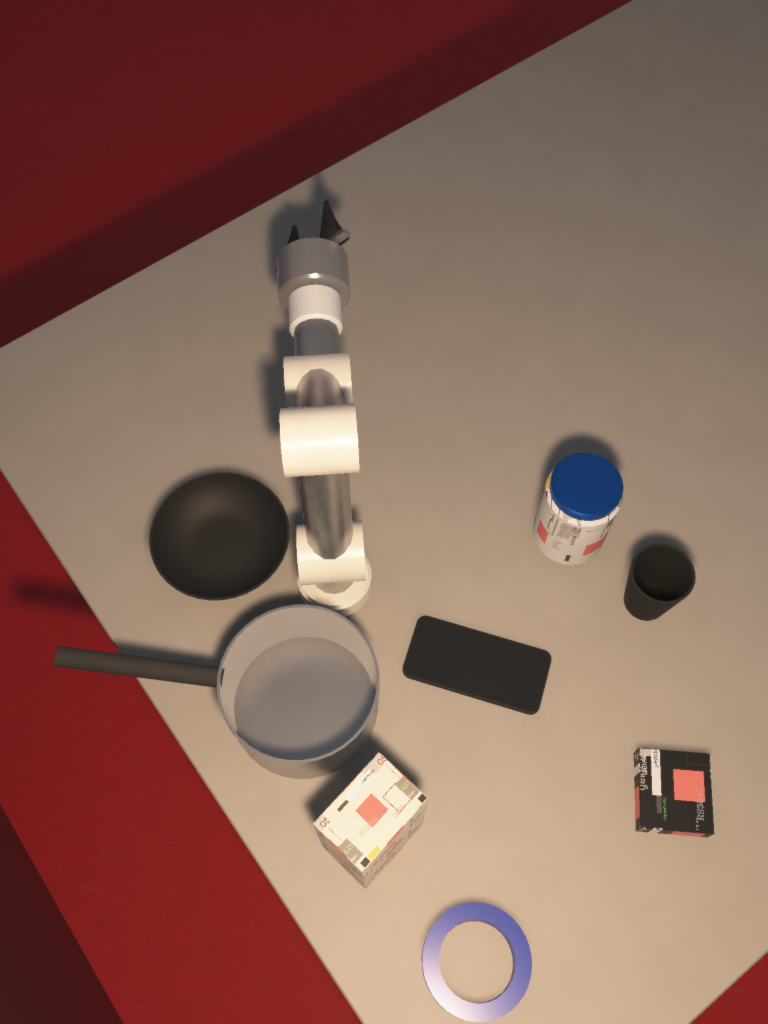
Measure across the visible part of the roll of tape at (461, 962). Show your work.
Physical size ≈ 10.8 cm
Endpoints: (422, 962), (531, 962)
Apparent size = 531 − 422 = 109 px
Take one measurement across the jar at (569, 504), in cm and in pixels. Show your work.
Physical size ≈ 8.2 cm
Endpoints: (543, 492), (611, 524)
Apparent size = √((611 − 543)² + (524 − 492)²) = 75 px
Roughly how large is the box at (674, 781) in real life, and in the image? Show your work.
Physical size ≈ 8.6 cm
Endpoints: (674, 751), (674, 834)
Apparent size = 834 − 751 = 83 px
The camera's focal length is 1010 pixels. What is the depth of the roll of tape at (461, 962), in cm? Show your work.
Distance from the camera = focal length × physical size ÷ apparent size = 1010 × 10.8 ÷ 109 = 100.1 cm
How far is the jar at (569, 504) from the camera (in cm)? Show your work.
Distance from the camera = focal length × physical size ÷ apparent size = 1010 × 8.2 ÷ 75 = 110.4 cm
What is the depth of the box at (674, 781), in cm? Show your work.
Distance from the camera = focal length × physical size ÷ apparent size = 1010 × 8.6 ÷ 83 = 104.7 cm
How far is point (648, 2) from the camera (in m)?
1.639
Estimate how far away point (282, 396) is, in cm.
131.2
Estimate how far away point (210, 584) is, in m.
1.189
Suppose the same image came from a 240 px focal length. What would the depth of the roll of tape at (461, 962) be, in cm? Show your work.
Distance from the camera = focal length × physical size ÷ apparent size = 240 × 10.8 ÷ 109 = 23.8 cm
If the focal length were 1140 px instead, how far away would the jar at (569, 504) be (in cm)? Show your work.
Distance from the camera = focal length × physical size ÷ apparent size = 1140 × 8.2 ÷ 75 = 124.6 cm
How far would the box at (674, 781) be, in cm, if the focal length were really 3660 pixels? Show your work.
Distance from the camera = focal length × physical size ÷ apparent size = 3660 × 8.6 ÷ 83 = 379.2 cm
